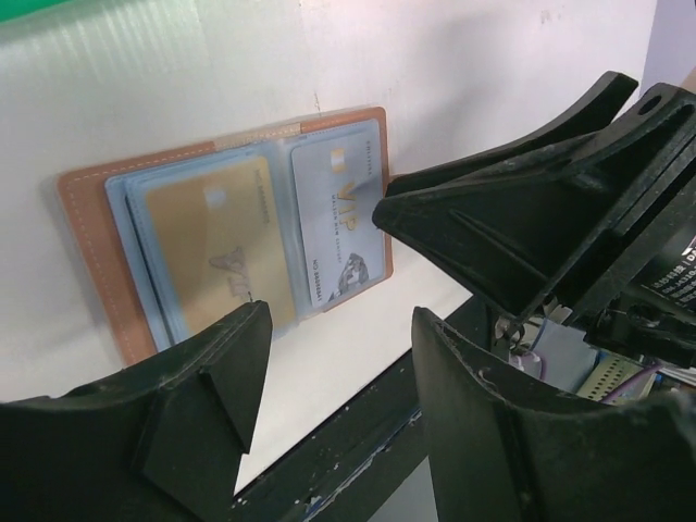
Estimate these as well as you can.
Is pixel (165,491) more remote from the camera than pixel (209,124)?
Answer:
no
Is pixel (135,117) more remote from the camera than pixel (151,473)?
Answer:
yes
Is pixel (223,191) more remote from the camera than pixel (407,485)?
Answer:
no
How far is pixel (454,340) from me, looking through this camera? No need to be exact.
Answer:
Along the camera's viewing axis, pixel (454,340) is 4 in out.
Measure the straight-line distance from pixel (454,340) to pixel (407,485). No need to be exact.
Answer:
The straight-line distance between pixel (454,340) and pixel (407,485) is 13 in.
